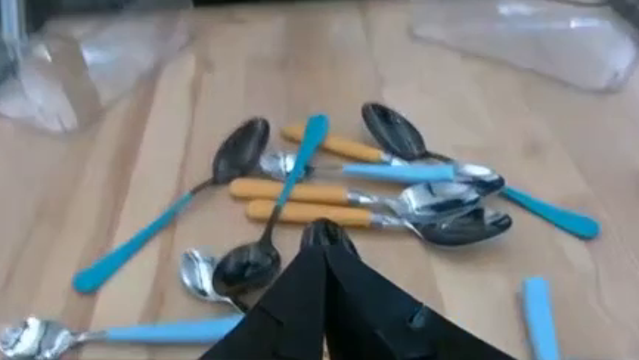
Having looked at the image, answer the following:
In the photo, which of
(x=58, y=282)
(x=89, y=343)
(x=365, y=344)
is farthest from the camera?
(x=58, y=282)

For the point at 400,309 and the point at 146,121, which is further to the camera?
the point at 146,121

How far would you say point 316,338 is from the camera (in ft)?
0.211

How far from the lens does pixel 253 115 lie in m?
0.462

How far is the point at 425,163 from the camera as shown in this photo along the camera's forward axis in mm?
410

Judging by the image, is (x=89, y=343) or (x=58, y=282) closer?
(x=89, y=343)

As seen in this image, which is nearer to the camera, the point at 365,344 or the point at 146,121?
the point at 365,344

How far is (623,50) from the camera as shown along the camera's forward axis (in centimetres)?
48.6

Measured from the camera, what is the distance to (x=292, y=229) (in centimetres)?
36.1

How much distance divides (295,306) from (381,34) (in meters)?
0.540

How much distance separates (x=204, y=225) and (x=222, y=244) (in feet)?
0.081

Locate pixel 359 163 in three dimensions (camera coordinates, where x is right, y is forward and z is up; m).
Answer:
(0.033, 0.413, 0.014)

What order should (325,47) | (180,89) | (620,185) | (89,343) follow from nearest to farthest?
1. (89,343)
2. (620,185)
3. (180,89)
4. (325,47)

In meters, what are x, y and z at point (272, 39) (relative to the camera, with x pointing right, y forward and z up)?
(-0.058, 0.567, 0.169)

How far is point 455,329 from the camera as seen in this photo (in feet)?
0.224

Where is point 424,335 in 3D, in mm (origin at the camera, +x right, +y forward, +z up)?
(14, 65, -21)

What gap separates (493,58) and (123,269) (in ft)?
1.416

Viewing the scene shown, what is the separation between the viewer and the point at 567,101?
18.74 inches

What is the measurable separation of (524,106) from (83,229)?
0.410 metres

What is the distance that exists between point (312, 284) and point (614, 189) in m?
0.386

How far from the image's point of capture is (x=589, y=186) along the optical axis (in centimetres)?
39.4

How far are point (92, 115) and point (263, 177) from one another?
8.04 inches

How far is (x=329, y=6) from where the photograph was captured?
628mm
